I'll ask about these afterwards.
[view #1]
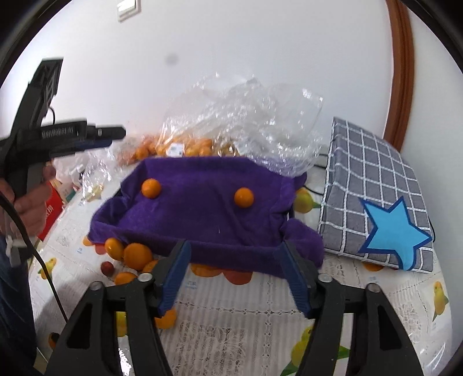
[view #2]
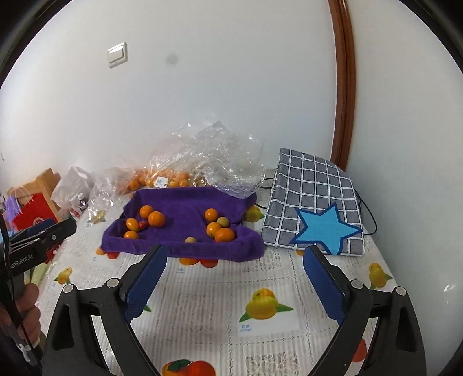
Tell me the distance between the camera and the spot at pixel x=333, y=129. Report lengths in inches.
22.8 inches.

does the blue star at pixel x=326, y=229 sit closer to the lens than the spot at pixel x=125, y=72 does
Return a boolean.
True

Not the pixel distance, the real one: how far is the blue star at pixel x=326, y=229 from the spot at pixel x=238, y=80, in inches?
20.2 inches.

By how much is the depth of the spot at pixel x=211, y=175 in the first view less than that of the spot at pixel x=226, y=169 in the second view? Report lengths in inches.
6.1 inches.

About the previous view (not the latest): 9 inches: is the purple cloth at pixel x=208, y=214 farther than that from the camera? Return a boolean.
True

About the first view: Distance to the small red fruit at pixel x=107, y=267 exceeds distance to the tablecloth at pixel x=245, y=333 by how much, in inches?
1.9 inches.

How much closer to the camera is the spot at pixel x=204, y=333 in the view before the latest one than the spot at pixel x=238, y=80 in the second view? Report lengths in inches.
13.4 inches.

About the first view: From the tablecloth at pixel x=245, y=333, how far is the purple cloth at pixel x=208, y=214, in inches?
7.5 inches.

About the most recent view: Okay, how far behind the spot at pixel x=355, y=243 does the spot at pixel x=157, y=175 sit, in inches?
11.0 inches.

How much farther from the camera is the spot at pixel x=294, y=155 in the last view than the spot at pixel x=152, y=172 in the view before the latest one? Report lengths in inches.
5.3 inches.

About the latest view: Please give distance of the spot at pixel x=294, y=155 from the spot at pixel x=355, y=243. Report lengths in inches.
12.6 inches.

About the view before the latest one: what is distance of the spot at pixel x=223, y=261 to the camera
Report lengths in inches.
8.4 inches.

